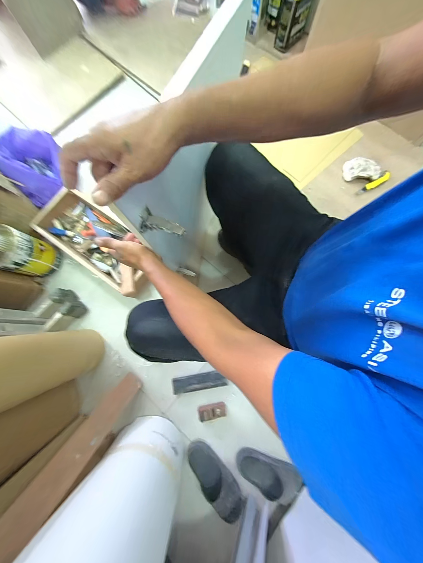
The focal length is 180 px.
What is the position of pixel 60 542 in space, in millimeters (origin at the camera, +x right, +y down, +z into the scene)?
(-395, 685, 484)

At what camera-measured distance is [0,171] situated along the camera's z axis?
728 mm

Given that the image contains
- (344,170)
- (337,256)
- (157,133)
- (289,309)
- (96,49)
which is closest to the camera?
(157,133)

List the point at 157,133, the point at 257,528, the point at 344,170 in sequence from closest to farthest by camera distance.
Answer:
the point at 157,133 < the point at 257,528 < the point at 344,170

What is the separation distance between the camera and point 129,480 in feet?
2.365

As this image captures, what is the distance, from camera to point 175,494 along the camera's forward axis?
75.6 centimetres

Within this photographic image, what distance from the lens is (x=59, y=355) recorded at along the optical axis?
62.2cm

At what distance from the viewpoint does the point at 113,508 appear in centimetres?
61.8

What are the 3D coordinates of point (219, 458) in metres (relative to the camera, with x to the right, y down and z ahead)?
(0.031, 0.670, 0.697)

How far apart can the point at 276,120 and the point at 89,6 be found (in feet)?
5.997

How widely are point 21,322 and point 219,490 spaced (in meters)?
0.927

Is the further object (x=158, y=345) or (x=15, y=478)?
(x=15, y=478)

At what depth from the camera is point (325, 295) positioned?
0.245 metres

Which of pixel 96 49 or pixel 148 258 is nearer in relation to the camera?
pixel 148 258

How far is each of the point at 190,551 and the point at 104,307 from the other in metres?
0.989

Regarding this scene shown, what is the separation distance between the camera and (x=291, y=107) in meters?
0.214

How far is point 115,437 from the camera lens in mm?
679

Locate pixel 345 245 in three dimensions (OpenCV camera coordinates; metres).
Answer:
(0.176, -0.047, 0.243)

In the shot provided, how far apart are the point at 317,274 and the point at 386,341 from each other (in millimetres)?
147

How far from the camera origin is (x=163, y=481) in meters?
0.764

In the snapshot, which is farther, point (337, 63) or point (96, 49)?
point (96, 49)

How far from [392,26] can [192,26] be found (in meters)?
1.099

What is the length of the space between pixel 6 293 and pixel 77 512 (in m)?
0.767
